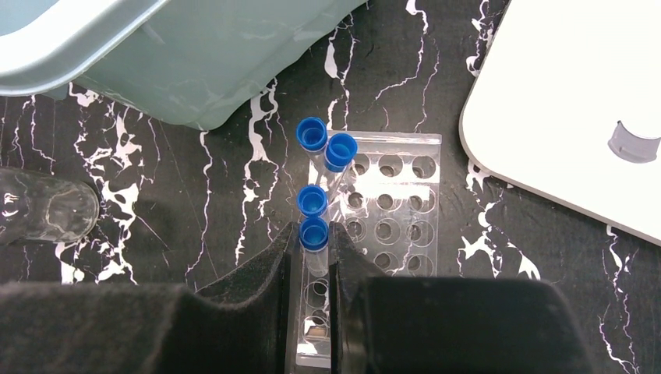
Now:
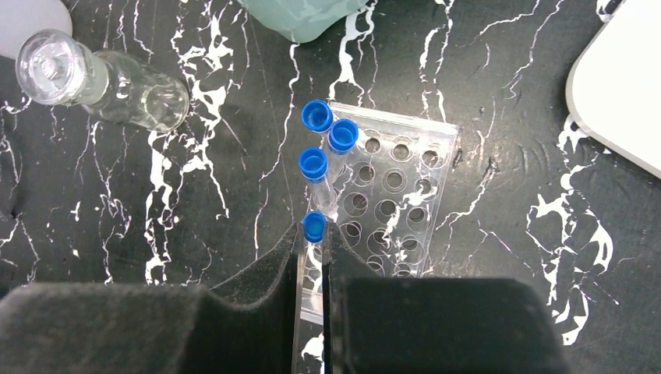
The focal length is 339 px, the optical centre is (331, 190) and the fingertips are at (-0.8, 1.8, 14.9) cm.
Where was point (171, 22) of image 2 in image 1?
[72, 128]
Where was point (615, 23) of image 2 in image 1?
[486, 76]
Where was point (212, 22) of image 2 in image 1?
[117, 122]
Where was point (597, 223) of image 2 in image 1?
[520, 253]
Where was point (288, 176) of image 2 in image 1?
[216, 264]
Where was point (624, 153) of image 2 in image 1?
[524, 186]
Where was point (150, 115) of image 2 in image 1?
[55, 226]
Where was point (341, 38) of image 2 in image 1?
[249, 120]
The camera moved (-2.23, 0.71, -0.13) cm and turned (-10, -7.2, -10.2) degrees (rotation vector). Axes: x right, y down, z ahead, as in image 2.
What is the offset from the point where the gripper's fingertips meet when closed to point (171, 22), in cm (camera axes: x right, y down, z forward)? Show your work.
In image 1: (72, 128)
Lens distortion: small
With the camera's turn undone = (72, 128) rotated by (10, 7.2, 10.2) degrees = (141, 31)
Disparity in x = 141 - 171 = -30 px
Pixels from centre = 141 - 331 = -190 px
Depth = (focal length · move right - pixels from centre · move ahead) / disparity = (339 · (-2.23) - (-190) · (-0.13)) / (-30) = (-755.97 - 24.7) / (-30) = -780.67 / (-30) = 26.0 cm
Right of the camera ≈ -12.4 cm
Down from the camera ≈ -13.0 cm
From the fingertips = (right, down, depth) - fingertips = (-12.4, -13.0, 26.0) - (-0.8, 1.8, 14.9) = (-11.6, -14.8, 11.1) cm
Would closing now pinch that exact spot? no
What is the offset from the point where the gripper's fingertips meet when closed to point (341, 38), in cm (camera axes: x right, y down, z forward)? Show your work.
In image 1: (249, 120)
Lens distortion: small
With the camera's turn undone = (249, 120) rotated by (10, 7.2, 10.2) degrees = (309, 47)
Disparity in x = 309 - 341 = -32 px
Pixels from centre = 309 - 331 = -22 px
Depth = (focal length · move right - pixels from centre · move ahead) / disparity = (339 · (-2.23) - (-22) · (-0.13)) / (-32) = (-755.97 - 2.86) / (-32) = -758.83 / (-32) = 23.7 cm
Right of the camera = (x - centre x) · depth / focal length = (341 - 331) · 23.7 / 339 = 0.7 cm
Down from the camera = (y - centre y) · depth / focal length = (38 - 190) · 23.7 / 339 = -10.6 cm
From the fingertips = (right, down, depth) - fingertips = (0.7, -10.6, 23.7) - (-0.8, 1.8, 14.9) = (1.5, -12.4, 8.8) cm
Would closing now pinch that exact spot? no
